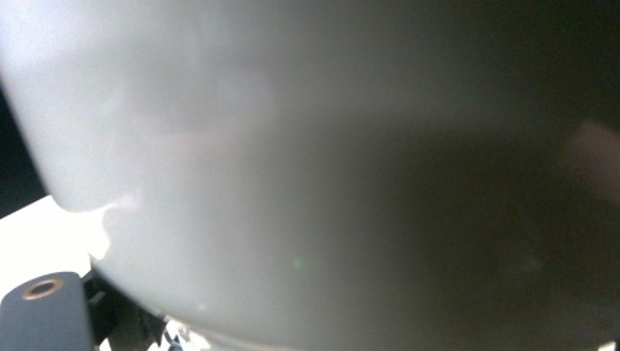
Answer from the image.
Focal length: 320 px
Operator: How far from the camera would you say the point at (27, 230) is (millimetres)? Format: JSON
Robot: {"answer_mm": 413}
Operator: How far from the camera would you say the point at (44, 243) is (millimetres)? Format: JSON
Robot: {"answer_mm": 388}
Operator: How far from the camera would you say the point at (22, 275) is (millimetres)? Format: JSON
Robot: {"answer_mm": 341}
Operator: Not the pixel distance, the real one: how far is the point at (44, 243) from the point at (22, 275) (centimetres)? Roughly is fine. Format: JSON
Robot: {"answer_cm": 6}
